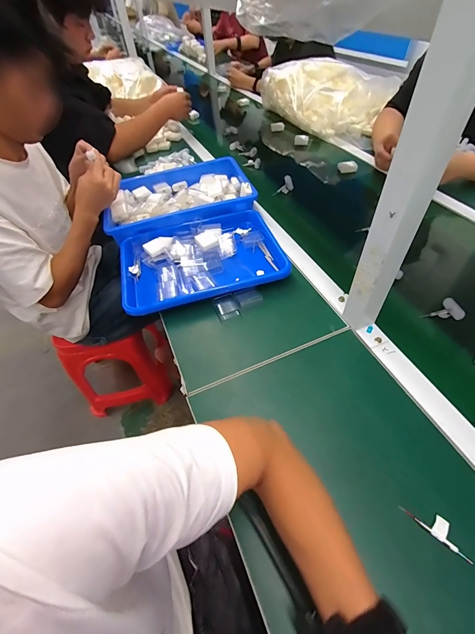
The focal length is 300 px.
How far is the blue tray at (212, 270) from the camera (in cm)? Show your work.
Endpoints: (121, 296), (285, 253)
True size ~ 34.6 cm
Size in pixels = sqrt((285 - 121)**2 + (296 - 253)**2) = 170 px
Distance from the camera = focal length * true size / size in pixels = 300 * 34.6 / 170 = 61.1 cm
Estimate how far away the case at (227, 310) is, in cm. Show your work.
Endpoints: (215, 311), (240, 303)
True size ~ 4.7 cm
Size in pixels = sqrt((240 - 215)**2 + (311 - 303)**2) = 26 px
Distance from the camera = focal length * true size / size in pixels = 300 * 4.7 / 26 = 54.2 cm
